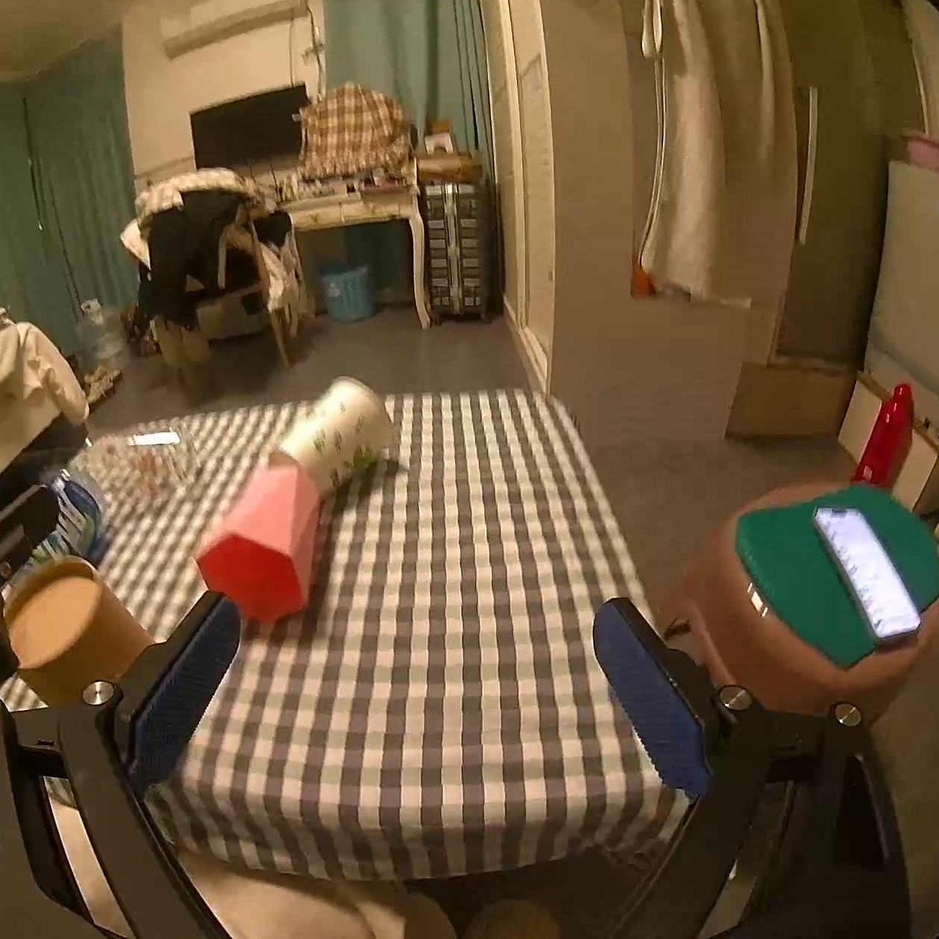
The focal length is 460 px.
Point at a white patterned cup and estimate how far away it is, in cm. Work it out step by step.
Position in the image: (345, 430)
Edges: (306, 413), (365, 468)
Span in the image = √((365 - 306)² + (468 - 413)²) = 81 px
True span ≈ 6.3 cm
Distance from the camera = focal length · true span / span in the image = 460 · 6.3 / 81 = 35.8 cm
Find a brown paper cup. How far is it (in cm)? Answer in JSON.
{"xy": [75, 637], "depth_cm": 15.1}
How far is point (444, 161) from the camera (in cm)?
185.1
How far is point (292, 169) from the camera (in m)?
2.107
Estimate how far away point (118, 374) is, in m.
2.152
